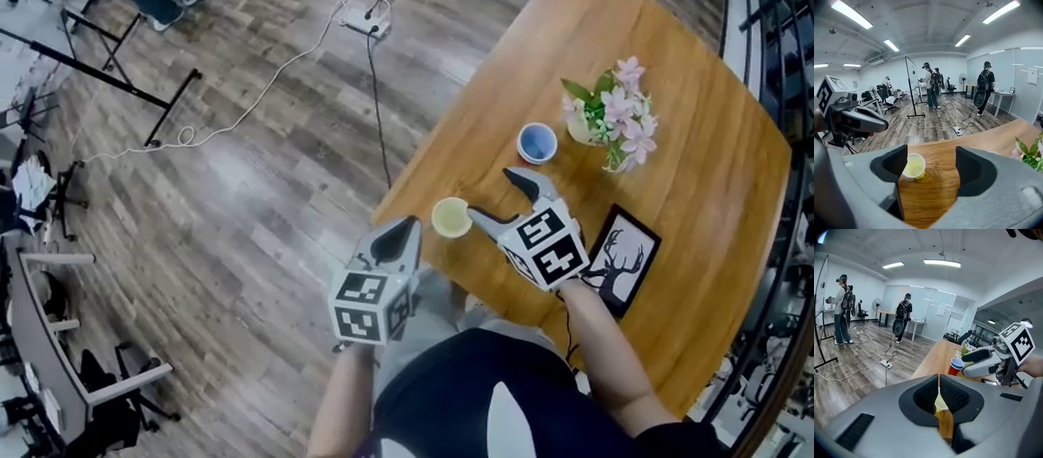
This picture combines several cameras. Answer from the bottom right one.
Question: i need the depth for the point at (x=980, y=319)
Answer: approximately 395 cm

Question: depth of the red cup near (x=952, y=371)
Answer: approximately 34 cm

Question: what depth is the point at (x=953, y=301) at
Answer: approximately 269 cm

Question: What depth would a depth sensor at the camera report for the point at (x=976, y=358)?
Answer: approximately 20 cm

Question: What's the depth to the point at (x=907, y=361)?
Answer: approximately 152 cm

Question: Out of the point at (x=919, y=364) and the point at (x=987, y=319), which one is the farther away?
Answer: the point at (x=987, y=319)

